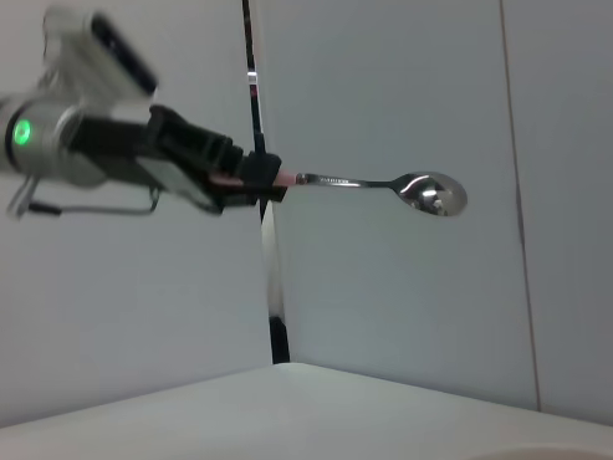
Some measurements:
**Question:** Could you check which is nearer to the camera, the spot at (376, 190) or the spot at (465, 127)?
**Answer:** the spot at (465, 127)

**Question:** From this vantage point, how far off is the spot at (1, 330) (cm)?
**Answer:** 79.9 cm

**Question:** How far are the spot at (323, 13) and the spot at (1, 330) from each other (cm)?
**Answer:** 50.4 cm

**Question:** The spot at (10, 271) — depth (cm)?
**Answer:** 80.6 cm

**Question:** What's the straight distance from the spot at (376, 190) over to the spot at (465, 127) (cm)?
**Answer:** 14.3 cm

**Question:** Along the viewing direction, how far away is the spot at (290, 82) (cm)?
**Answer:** 94.0 cm

